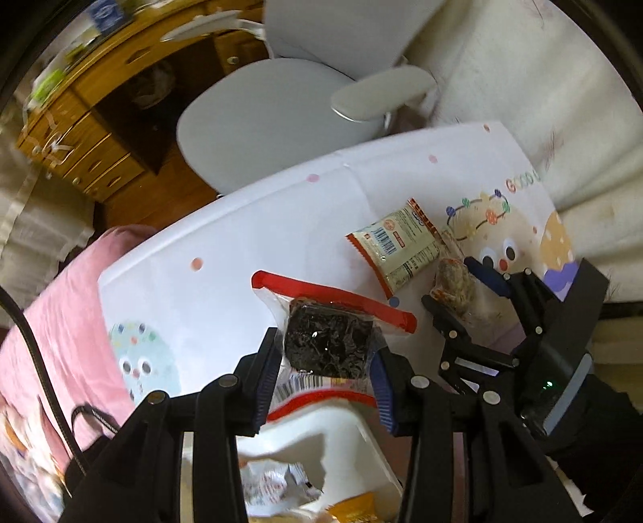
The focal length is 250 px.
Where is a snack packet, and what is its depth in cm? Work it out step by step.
Pixel: (400, 244)
Edges: (382, 218), (417, 272)
Span in pixels = √((417 − 382)² + (272 − 218)²) = 64 px
True span ≈ 6.5 cm
Depth = focal length × true span ÷ span in pixels = 250 × 6.5 ÷ 64 = 25.4 cm
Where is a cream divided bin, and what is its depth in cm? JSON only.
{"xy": [326, 436], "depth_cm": 20.8}
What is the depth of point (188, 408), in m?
0.067
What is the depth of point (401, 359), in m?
0.092
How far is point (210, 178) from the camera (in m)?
0.468
